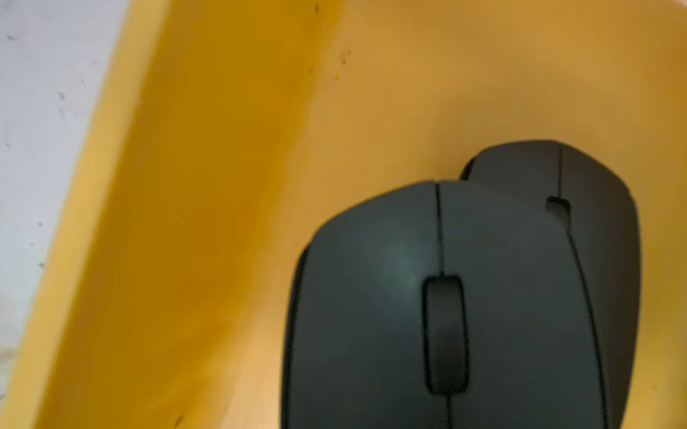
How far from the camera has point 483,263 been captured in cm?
7.5

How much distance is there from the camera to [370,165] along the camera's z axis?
136 mm

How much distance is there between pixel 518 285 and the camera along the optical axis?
0.242 feet

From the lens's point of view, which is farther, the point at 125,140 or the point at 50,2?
the point at 50,2

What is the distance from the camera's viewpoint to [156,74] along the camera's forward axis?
3.20 inches

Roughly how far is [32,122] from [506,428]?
15.2cm

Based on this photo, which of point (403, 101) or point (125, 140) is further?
point (403, 101)

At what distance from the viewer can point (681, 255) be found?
124mm

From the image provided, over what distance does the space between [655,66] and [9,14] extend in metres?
0.192

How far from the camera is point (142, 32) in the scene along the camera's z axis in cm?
7.9

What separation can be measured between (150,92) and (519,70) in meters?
0.099

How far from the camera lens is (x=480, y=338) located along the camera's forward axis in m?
0.073

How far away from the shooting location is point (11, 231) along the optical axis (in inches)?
6.07

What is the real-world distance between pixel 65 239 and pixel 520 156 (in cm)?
9.9

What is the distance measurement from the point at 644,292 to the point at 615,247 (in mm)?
32

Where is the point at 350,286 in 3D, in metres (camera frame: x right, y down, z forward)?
(0.002, 0.012, 0.079)

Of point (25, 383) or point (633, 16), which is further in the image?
point (633, 16)

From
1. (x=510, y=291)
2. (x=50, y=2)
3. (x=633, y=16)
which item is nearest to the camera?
(x=510, y=291)

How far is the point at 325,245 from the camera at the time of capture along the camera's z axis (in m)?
0.081

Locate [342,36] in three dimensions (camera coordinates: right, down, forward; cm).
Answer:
(0.1, -4.9, 13.4)

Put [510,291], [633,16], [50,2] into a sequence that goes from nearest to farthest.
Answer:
[510,291] → [633,16] → [50,2]

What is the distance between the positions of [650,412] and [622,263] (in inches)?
2.24

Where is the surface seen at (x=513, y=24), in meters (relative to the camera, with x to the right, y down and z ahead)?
(0.052, -0.054, 0.128)
